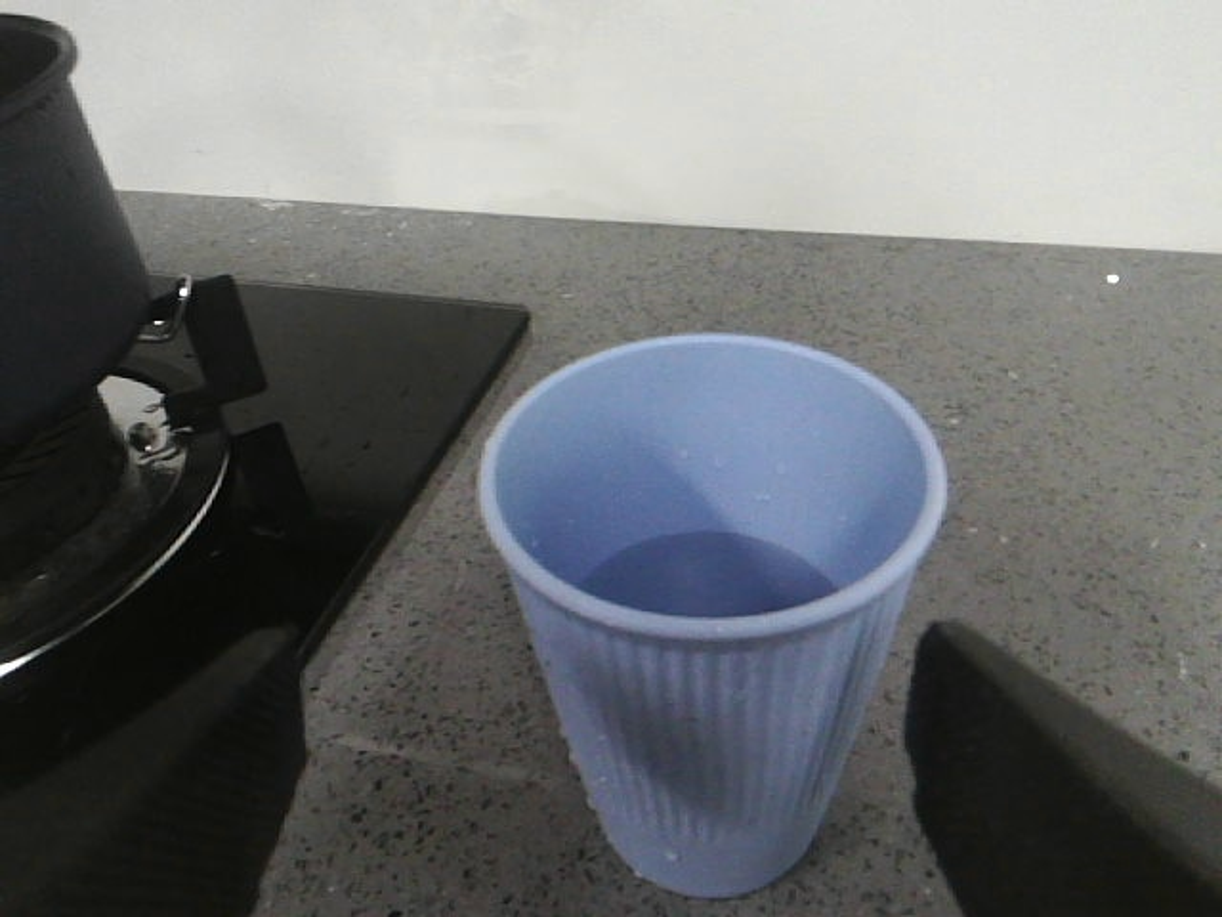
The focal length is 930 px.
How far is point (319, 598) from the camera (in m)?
0.29
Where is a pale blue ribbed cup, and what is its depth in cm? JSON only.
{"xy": [711, 726], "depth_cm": 16.1}
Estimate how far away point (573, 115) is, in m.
0.47
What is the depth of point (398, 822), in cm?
23.2
